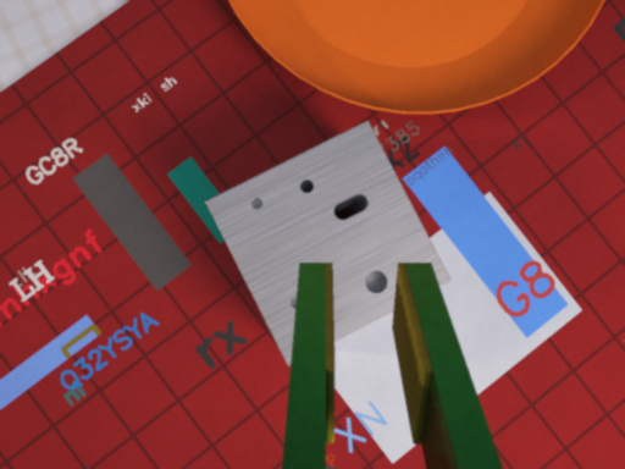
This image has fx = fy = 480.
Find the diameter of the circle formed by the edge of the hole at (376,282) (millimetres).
Roughly 11 mm.
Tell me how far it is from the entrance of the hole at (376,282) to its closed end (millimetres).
Roughly 6 mm.
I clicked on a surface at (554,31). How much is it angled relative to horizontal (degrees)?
Roughly 29°.
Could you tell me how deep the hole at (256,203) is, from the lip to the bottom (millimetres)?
Roughly 3 mm.
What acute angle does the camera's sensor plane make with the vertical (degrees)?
Roughly 86°.
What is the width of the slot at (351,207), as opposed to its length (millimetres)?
Roughly 8 mm.
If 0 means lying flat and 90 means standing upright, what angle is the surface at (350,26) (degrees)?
Roughly 0°.
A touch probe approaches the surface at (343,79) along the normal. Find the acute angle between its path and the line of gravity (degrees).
Roughly 25°.
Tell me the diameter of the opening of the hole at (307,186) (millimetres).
Roughly 6 mm.
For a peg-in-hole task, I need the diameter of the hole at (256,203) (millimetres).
Roughly 5 mm.
